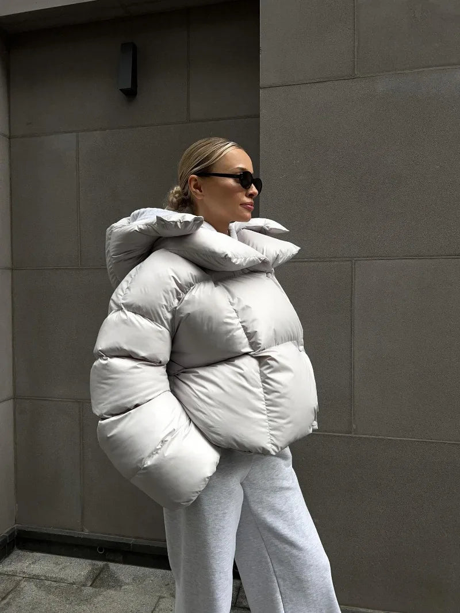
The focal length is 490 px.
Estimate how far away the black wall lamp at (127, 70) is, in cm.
271.5
